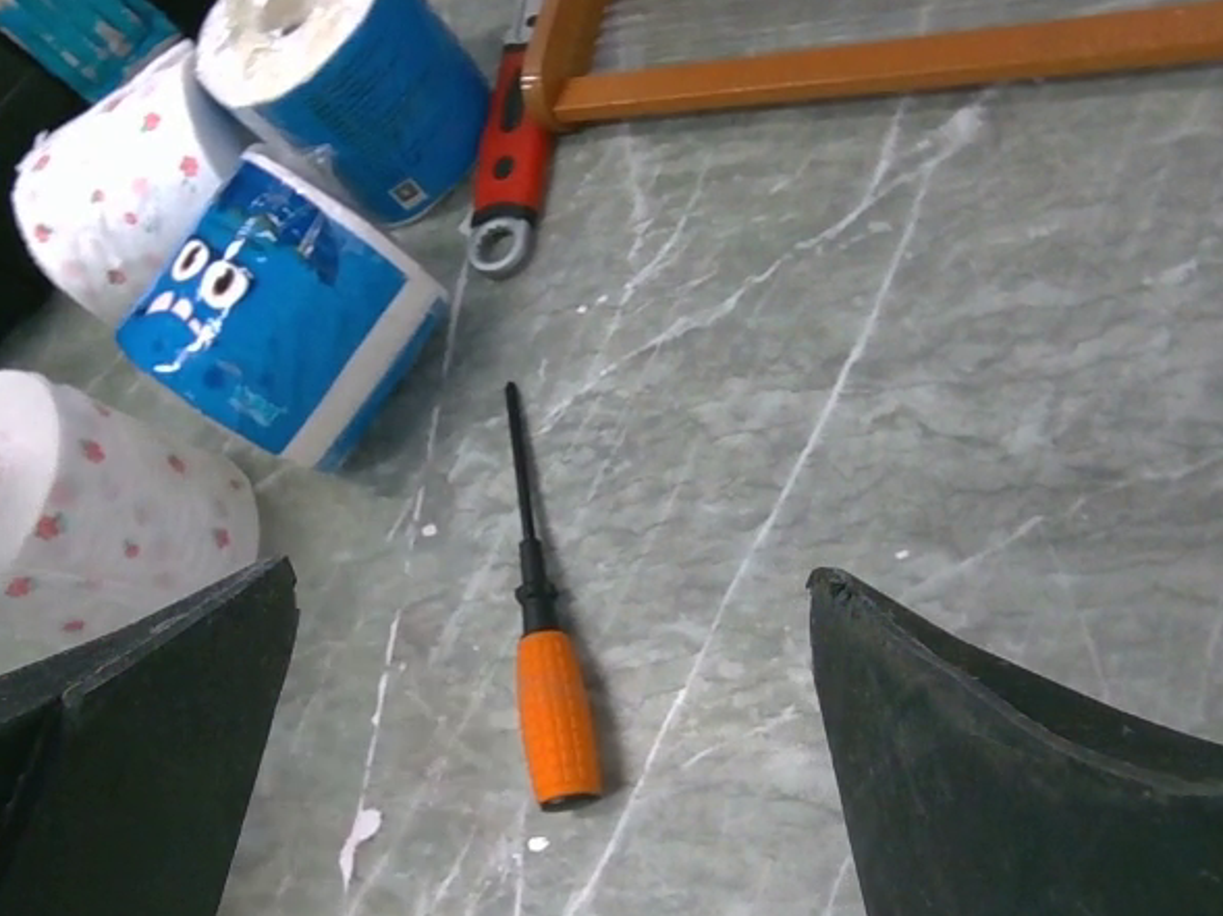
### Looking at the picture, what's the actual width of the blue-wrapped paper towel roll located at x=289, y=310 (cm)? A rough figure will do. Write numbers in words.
Ten centimetres

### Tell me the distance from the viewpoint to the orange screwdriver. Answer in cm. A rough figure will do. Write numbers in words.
Thirty-four centimetres

